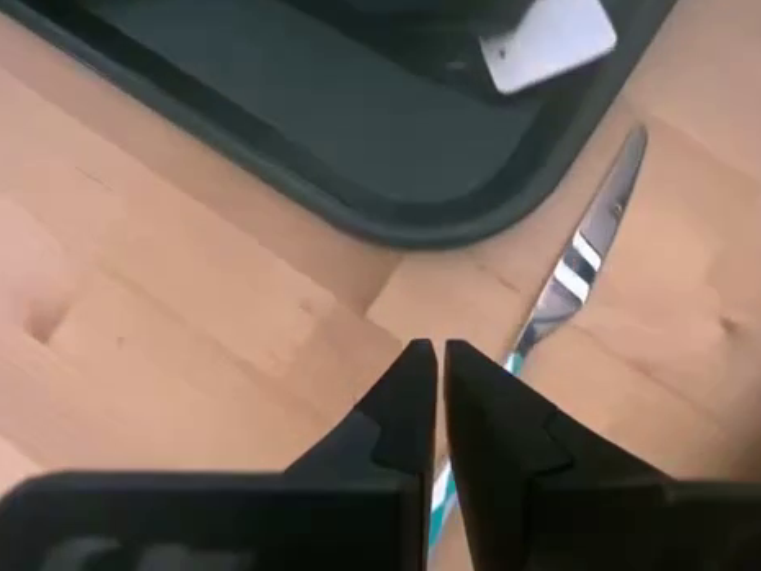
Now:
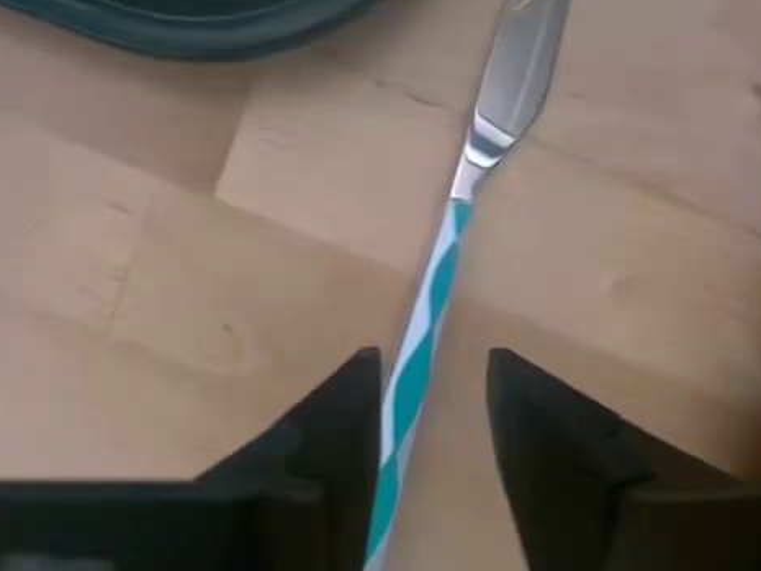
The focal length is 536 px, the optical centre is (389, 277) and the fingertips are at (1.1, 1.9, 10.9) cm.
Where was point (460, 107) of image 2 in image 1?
[530, 293]
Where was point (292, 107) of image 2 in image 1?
[425, 272]
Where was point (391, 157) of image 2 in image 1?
[480, 315]
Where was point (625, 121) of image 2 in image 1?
[633, 327]
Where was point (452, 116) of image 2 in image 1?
[523, 298]
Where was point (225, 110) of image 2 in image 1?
[384, 266]
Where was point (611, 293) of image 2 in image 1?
[606, 429]
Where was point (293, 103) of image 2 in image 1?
[427, 270]
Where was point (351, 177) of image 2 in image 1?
[452, 321]
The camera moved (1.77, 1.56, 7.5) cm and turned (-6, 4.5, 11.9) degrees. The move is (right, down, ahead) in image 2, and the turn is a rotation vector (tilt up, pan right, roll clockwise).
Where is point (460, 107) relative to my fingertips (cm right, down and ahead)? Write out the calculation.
In image 1: (530, 293)
Lens distortion: small
Corrected for the turn = (530, 293) rotated by (6, -4.5, -11.9) degrees = (481, 213)
Parallax in y = 213 − 107 = 106 px
Pixels from centre = 213 − 277 = -64 px
Depth = (focal length × move down − pixels from centre × move ahead) ÷ parallax = (536 × 1.56 − (-64) × 7.5) ÷ 106 = (836.16 − (-480)) ÷ 106 = 1316.16 ÷ 106 = 12.4 cm
Right of the camera = (x − centre x) × depth ÷ focal length = (460 − 389) × 12.4 ÷ 536 = 1.6 cm
Down from the camera = (y − centre y) × depth ÷ focal length = (107 − 277) × 12.4 ÷ 536 = -3.9 cm
Offset = (right, down, depth) − fingertips = (1.6, -3.9, 12.4) − (1.1, 1.9, 10.9) = (0.5, -5.8, 1.5) cm
Between the fingers? no
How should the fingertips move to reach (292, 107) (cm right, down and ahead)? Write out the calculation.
In image 1: (425, 272)
Lens distortion: small
Corrected for the turn = (425, 272) rotated by (6, -4.5, -11.9) degrees = (376, 213)
Parallax in y = 213 − 107 = 106 px
Pixels from centre = 213 − 277 = -64 px
Depth = (focal length × move down − pixels from centre × move ahead) ÷ parallax = (536 × 1.56 − (-64) × 7.5) ÷ 106 = (836.16 − (-480)) ÷ 106 = 1316.16 ÷ 106 = 12.4 cm
Right of the camera = (x − centre x) × depth ÷ focal length = (292 − 389) × 12.4 ÷ 536 = -2.2 cm
Down from the camera = (y − centre y) × depth ÷ focal length = (107 − 277) × 12.4 ÷ 536 = -3.9 cm
Offset = (right, down, depth) − fingertips = (-2.2, -3.9, 12.4) − (1.1, 1.9, 10.9) = (-3.3, -5.8, 1.5) cm
Between the fingers? no
